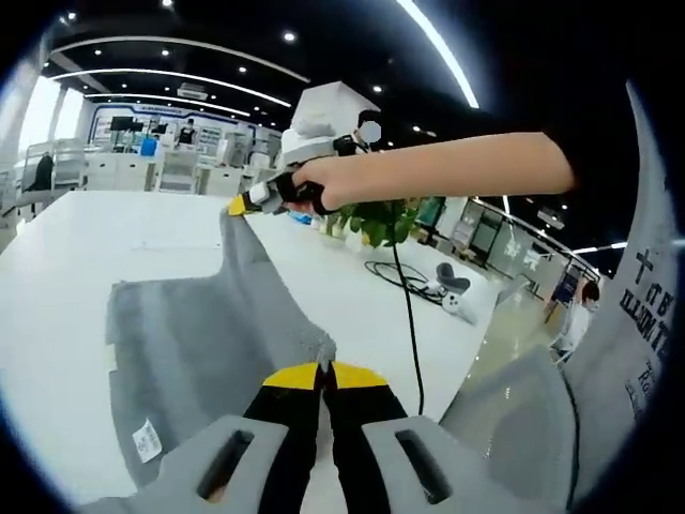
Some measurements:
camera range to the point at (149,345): 8 inches
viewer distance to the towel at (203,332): 10 inches
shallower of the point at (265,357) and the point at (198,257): the point at (265,357)
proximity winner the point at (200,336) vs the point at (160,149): the point at (200,336)
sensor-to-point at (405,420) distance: 2 inches
